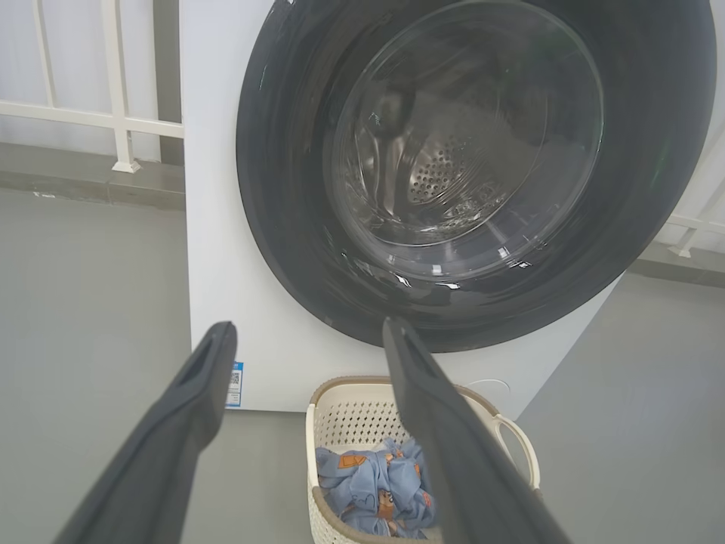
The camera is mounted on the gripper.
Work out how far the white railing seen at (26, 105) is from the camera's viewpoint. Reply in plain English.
The range from the camera to the white railing seen at (26, 105) is 920 millimetres.
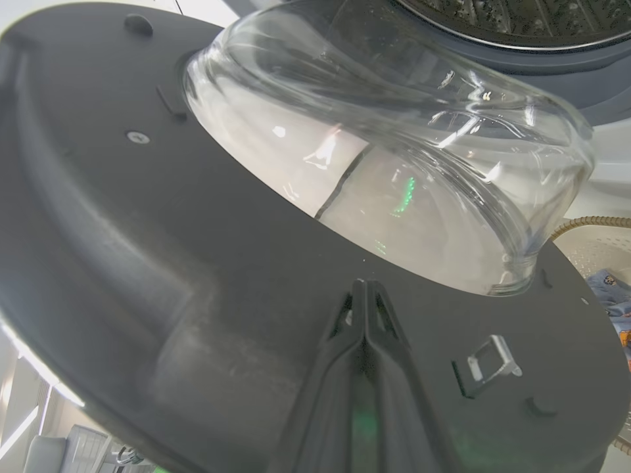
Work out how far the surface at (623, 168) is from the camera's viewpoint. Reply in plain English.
The range from the camera to the surface at (623, 168) is 272 millimetres.
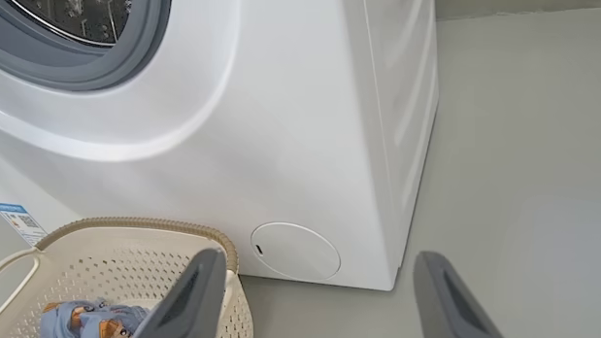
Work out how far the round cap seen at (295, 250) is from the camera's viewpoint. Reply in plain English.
The range from the camera to the round cap seen at (295, 250) is 525 millimetres.
